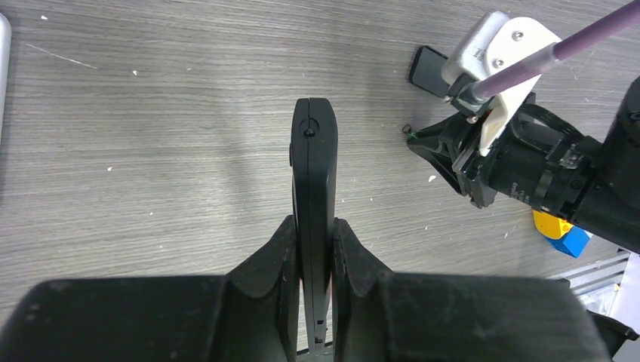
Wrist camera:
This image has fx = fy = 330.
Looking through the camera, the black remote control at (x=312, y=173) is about 91 millimeters away.
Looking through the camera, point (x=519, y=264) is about 505 millimeters away.
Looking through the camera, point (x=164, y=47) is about 234 millimeters away.
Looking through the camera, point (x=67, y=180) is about 231 millimeters away.
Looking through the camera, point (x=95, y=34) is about 216 millimeters away.
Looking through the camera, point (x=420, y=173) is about 369 millimeters away.
